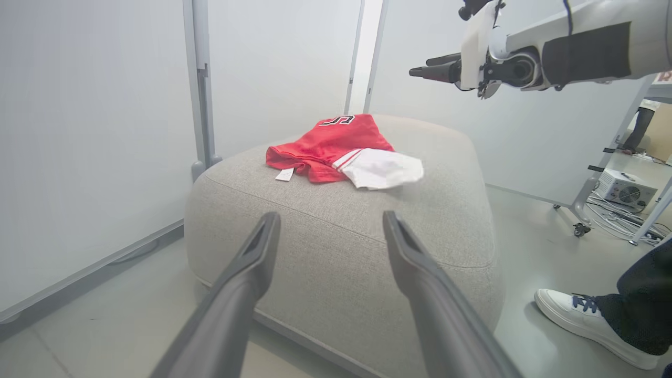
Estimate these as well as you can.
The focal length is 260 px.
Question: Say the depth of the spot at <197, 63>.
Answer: Approximately 0.67 m.

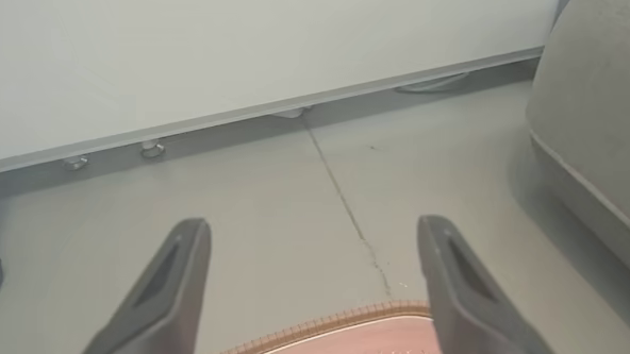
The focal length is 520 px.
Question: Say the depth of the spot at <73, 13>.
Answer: Approximately 0.64 m.

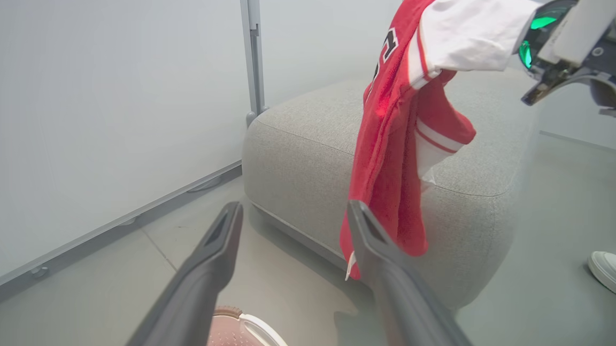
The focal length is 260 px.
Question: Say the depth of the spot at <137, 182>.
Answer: Approximately 0.70 m.

